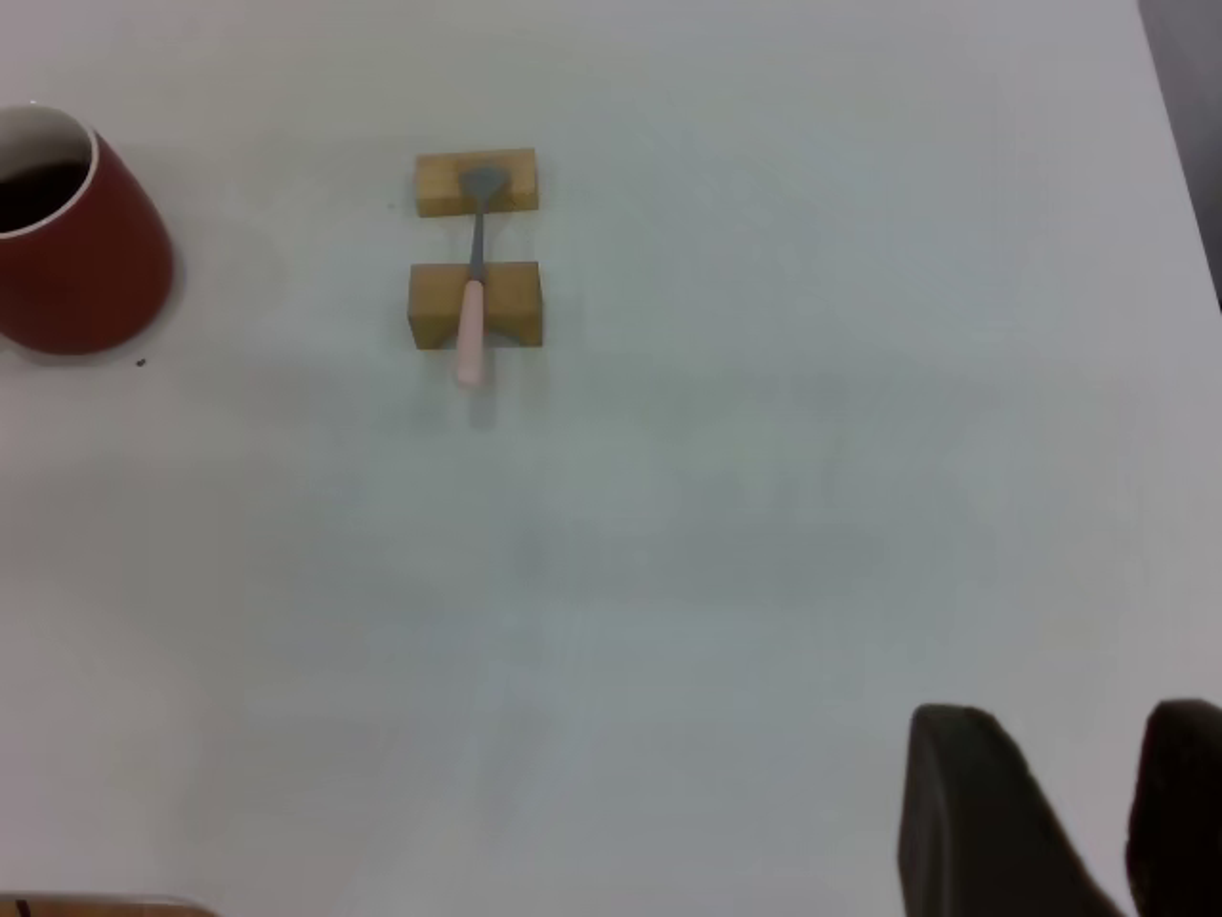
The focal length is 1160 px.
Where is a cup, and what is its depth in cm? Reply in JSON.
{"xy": [86, 256], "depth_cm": 51.4}
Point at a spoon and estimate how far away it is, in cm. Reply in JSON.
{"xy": [482, 182], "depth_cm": 59.4}
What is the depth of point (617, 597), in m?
0.501
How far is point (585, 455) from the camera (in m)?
0.533
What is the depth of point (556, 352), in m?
0.560
